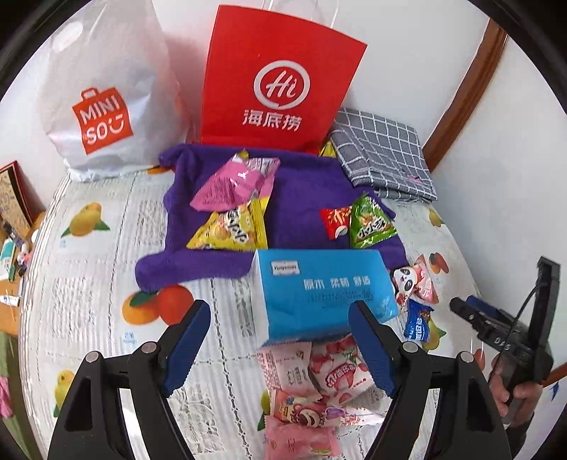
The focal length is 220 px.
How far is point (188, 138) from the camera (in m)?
0.327
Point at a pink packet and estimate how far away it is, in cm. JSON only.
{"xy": [243, 179], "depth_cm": 24.6}
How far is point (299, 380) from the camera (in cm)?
17.7
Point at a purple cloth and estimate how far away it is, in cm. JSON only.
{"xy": [310, 184], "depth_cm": 36.9}
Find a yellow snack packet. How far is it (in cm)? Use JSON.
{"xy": [239, 229], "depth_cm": 22.7}
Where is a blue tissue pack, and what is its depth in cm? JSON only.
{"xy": [304, 291], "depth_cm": 19.1}
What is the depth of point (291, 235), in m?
0.296
